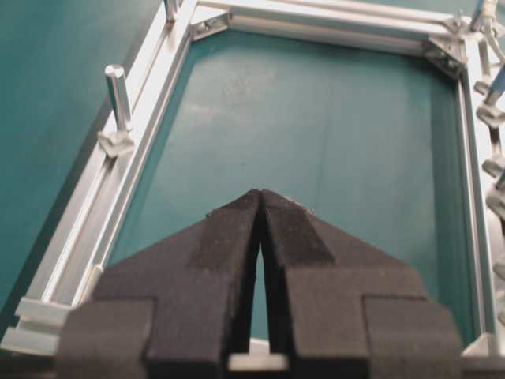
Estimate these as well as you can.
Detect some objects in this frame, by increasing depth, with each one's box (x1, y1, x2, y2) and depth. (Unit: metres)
silver aluminum frame: [1, 0, 505, 355], 0.318 m
silver metal peg: [105, 65, 132, 132], 0.323 m
metal corner bracket: [425, 37, 467, 79], 0.438 m
silver metal peg: [454, 9, 464, 28], 0.445 m
metal corner bracket: [191, 6, 230, 41], 0.467 m

